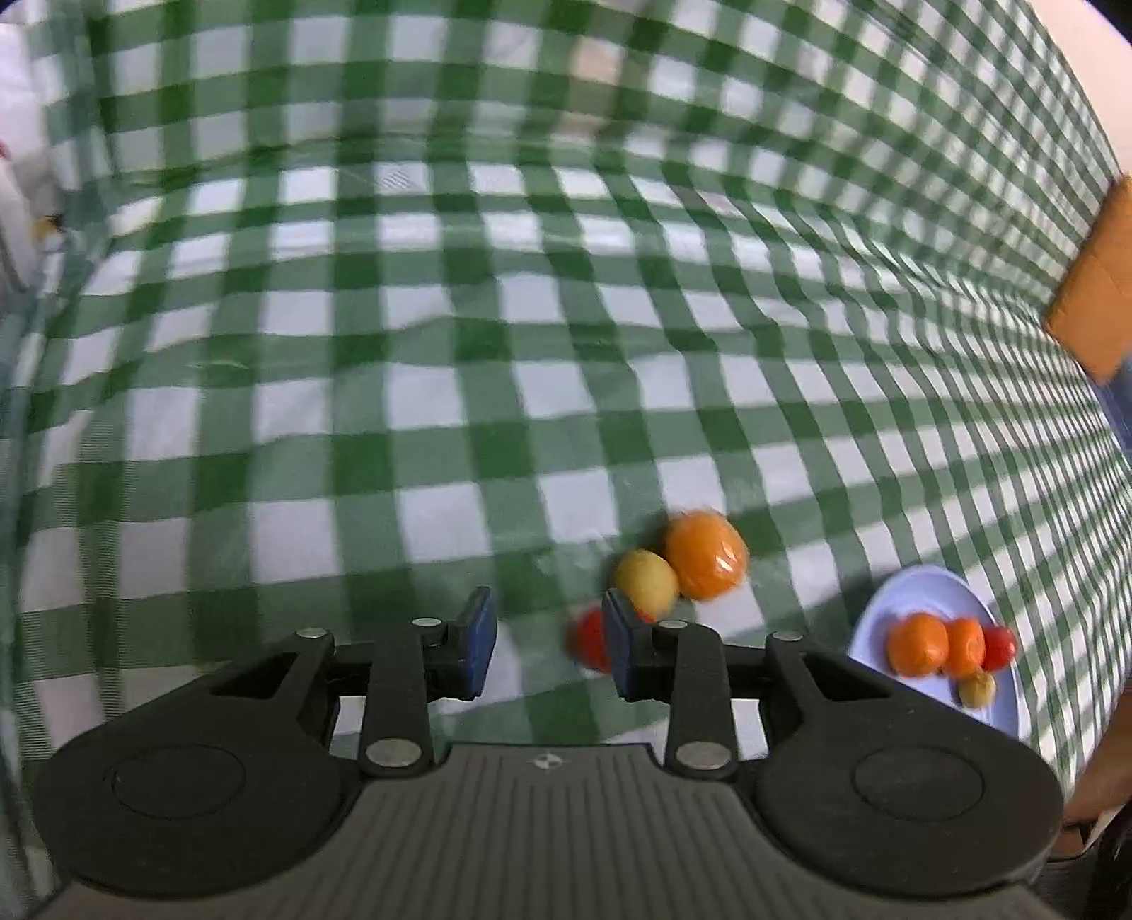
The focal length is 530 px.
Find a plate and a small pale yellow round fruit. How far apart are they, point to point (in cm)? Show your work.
Plate: pixel (933, 589), depth ≈ 25.0 cm
Small pale yellow round fruit: pixel (646, 579), depth ≈ 20.9 cm
Offset in the image plane ≈ 19.4 cm
Depth offset = 25.0 - 20.9 = 4.1 cm
Total distance = √(offset in the image plane² + depth offset²) = √(19.4² + 4.1²) = 19.8 cm
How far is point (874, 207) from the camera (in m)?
0.436
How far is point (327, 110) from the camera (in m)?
0.251
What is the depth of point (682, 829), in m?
0.046
